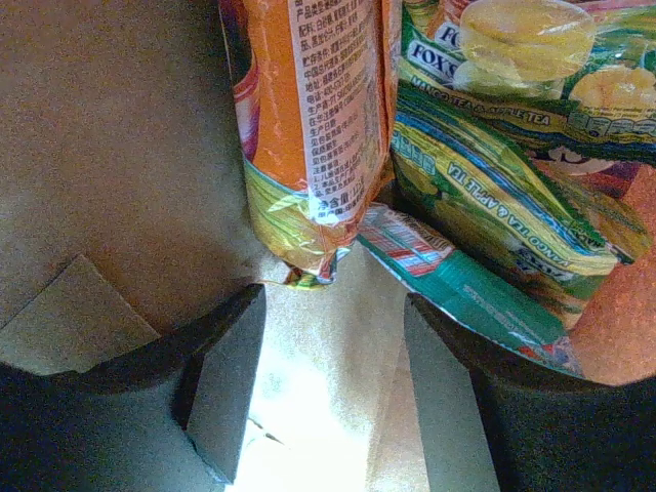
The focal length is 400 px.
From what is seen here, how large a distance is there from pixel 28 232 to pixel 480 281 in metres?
0.166

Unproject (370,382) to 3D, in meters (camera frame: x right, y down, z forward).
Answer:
(0.023, 0.086, 0.259)

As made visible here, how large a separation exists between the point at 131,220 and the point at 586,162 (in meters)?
0.212

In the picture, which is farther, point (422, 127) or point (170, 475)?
point (422, 127)

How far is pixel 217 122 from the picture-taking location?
0.365 feet

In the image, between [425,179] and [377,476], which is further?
[377,476]

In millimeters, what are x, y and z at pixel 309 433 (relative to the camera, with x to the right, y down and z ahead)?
(-13, 91, 198)

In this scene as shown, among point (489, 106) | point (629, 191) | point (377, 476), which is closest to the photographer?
point (489, 106)

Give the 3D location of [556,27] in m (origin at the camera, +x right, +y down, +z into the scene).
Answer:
(0.088, -0.089, 0.158)

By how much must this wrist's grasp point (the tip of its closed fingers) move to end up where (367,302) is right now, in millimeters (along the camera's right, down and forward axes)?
(22, 16, 109)

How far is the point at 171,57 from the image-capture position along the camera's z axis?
93mm

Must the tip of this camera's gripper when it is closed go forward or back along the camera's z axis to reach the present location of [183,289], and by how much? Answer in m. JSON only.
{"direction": "back", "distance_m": 0.036}

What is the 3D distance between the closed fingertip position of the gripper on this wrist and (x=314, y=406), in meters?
0.081

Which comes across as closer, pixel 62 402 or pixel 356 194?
pixel 62 402

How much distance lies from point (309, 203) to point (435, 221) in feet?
0.495

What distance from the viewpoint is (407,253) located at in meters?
0.190

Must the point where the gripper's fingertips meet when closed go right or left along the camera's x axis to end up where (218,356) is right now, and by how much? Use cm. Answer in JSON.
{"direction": "left", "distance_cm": 2.7}

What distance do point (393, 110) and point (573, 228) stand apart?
88mm

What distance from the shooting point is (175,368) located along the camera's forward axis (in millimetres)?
74

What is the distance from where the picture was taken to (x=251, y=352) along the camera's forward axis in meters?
0.131

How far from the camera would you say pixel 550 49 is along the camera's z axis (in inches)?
6.41

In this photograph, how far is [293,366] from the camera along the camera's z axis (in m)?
0.184

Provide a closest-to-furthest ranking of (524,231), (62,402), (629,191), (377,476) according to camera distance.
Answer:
(62,402), (524,231), (629,191), (377,476)

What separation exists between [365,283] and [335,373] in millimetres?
59

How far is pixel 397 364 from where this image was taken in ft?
0.958

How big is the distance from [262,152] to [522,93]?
5.50 inches

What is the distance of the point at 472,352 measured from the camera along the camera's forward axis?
0.290 feet
